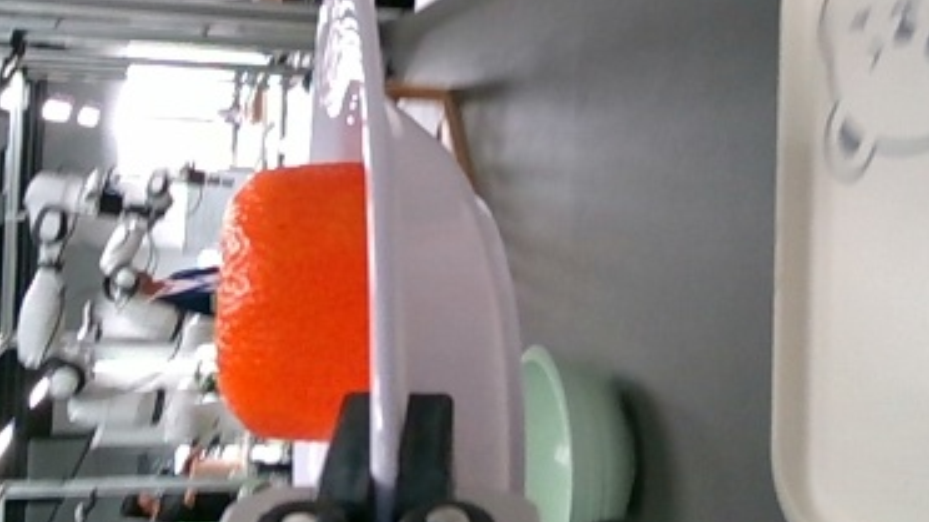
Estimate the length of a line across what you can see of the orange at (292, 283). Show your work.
Actual size: about 5.7 cm
Opposite edges: (292, 168), (292, 438)
Apparent size = 438 - 168 = 270 px
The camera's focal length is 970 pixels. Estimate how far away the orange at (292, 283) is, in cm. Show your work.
Depth = focal length * actual size / apparent size = 970 * 5.7 / 270 = 20.5 cm
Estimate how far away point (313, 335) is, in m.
0.19
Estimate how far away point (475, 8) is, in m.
1.09
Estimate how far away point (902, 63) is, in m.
0.38
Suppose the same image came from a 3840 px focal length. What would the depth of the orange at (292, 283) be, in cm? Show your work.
Depth = focal length * actual size / apparent size = 3840 * 5.7 / 270 = 81.1 cm
